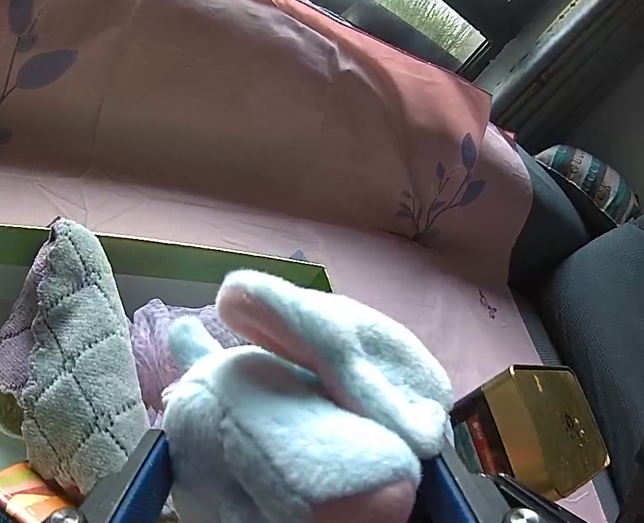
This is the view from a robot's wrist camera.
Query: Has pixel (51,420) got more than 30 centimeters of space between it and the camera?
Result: Nope
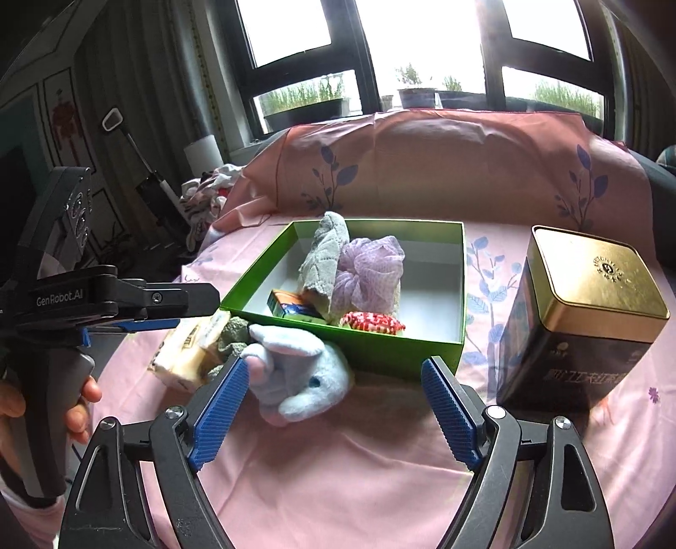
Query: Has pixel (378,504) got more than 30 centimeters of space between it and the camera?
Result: Nope
